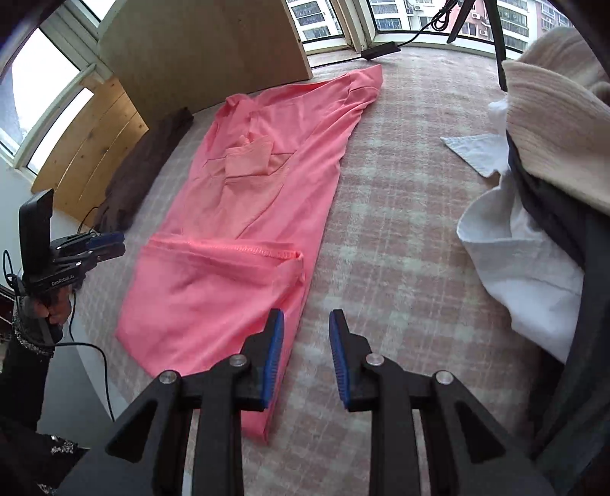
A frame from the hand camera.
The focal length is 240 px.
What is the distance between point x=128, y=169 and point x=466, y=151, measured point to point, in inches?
22.9 in
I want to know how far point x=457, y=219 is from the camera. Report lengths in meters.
0.147 m
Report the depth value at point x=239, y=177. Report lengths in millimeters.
224 mm
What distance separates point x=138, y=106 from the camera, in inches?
17.5 in
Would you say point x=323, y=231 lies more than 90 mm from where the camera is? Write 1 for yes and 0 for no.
1
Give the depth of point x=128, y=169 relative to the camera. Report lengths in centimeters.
37.8 cm
